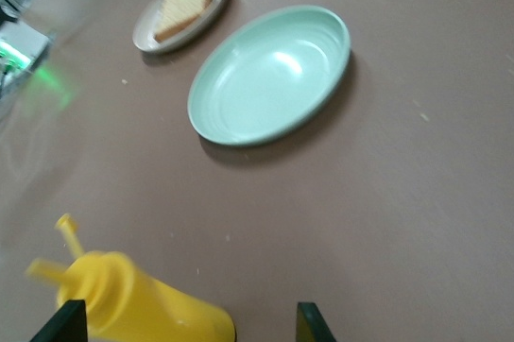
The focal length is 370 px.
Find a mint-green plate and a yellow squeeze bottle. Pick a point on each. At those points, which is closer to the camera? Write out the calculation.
Mint-green plate: pixel (267, 78), depth ≈ 43.4 cm
Yellow squeeze bottle: pixel (133, 310), depth ≈ 19.4 cm
Comparison: 19.4 < 43.4
Answer: yellow squeeze bottle
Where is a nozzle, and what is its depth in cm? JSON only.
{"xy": [68, 228], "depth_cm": 21.6}
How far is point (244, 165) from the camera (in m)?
0.390
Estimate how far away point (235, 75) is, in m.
0.471
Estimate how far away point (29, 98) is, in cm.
88.4
